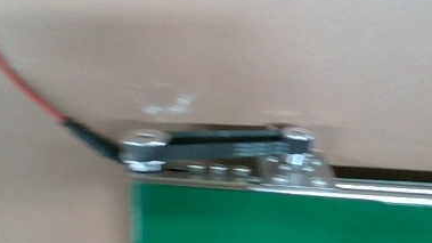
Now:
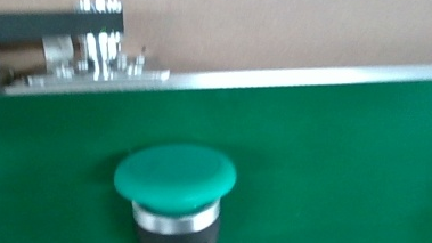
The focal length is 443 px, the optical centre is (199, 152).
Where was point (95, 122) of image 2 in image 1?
[296, 209]
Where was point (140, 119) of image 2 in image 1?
[321, 210]
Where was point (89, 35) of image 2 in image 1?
[293, 151]
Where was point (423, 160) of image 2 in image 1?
out of view
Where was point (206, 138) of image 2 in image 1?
[357, 225]
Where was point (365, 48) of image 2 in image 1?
out of view
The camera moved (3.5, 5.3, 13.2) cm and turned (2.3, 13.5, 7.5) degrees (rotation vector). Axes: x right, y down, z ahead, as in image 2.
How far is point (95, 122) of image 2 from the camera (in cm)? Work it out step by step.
Match in image 1: (296, 209)
Lens distortion: small
Without the rotation = (296, 209) rotated by (-2.3, -13.5, -7.5) degrees = (198, 219)
Shift in x = 198 - 95 = 103 px
Pixels from centre = 198 - 199 = -1 px
Depth = (focal length · move right - pixels from centre · move ahead) / shift = (443 · 3.5 - (-1) · 13.2) / 103 = (1550.5 - (-13.2)) / 103 = 1563.7 / 103 = 15.2 cm
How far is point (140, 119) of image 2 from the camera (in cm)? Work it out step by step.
Match in image 1: (321, 210)
Lens distortion: small
Without the rotation = (321, 210) rotated by (-2.3, -13.5, -7.5) degrees = (222, 216)
Shift in y = 216 - 119 = 97 px
Pixels from centre = 216 - 152 = 64 px
Depth = (focal length · move down - pixels from centre · move ahead) / shift = (443 · 5.3 - 64 · 13.2) / 97 = (2347.9 - 844.8) / 97 = 1503.1 / 97 = 15.5 cm
